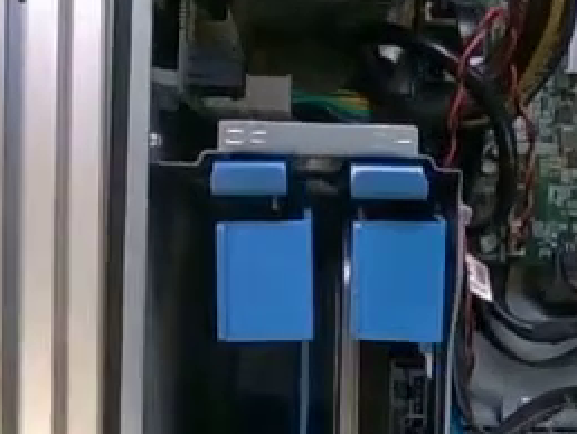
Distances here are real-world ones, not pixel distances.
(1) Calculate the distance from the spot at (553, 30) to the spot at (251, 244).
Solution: Best guess: 130 millimetres.
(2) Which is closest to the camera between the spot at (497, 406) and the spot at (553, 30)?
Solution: Going with the spot at (553, 30).
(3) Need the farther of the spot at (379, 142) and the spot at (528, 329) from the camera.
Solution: The spot at (528, 329) is further.
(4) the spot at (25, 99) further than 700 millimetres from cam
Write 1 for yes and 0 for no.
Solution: 0
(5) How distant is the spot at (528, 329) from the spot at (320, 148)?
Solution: Best guess: 164 millimetres.
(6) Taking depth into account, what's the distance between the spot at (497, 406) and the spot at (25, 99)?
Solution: Roughly 220 millimetres.
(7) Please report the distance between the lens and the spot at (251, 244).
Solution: About 193 millimetres from the camera.
